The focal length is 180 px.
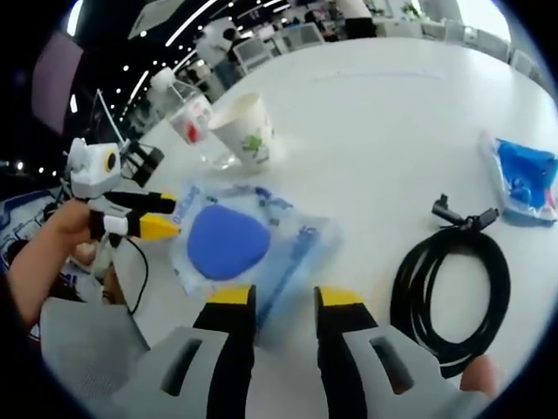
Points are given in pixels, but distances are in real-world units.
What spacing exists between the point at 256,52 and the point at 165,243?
2.848m

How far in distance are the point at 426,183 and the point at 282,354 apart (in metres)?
0.181

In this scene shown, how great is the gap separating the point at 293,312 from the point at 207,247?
0.354 feet

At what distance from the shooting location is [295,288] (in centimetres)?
12.5

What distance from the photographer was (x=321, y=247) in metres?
0.130

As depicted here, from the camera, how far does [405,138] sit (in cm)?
16.1

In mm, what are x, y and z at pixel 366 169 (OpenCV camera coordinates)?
(80, -34, 162)

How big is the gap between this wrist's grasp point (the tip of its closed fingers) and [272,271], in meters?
0.022

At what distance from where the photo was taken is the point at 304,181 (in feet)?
0.614

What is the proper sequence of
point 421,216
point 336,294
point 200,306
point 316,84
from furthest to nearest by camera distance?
point 316,84, point 200,306, point 421,216, point 336,294

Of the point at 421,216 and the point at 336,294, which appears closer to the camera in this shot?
the point at 336,294

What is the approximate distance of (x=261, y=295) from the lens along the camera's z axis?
127 millimetres

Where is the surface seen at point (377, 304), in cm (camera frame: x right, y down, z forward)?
(6.3, 6.6, 9.9)

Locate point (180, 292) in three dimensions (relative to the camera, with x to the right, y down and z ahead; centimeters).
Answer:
(-11.8, 10.0, 17.2)

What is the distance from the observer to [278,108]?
32.0 centimetres

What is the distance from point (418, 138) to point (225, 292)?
0.228m

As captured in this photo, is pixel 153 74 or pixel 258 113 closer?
pixel 258 113

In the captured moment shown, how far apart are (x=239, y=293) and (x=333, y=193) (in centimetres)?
11.6

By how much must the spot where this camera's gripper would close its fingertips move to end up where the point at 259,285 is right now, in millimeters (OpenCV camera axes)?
(-30, 6, 7)

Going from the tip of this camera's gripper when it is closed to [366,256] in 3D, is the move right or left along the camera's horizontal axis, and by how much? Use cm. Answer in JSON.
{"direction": "right", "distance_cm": 4.9}

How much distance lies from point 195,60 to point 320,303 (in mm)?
5299

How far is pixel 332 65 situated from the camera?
0.383m

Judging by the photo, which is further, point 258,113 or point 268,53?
point 268,53

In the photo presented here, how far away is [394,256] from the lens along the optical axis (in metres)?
0.112

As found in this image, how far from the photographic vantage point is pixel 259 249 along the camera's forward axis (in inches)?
5.91

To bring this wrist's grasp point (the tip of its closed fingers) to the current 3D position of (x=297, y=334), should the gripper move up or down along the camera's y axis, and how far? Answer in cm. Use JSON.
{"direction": "down", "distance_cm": 3.7}

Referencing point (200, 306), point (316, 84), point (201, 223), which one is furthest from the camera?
point (316, 84)
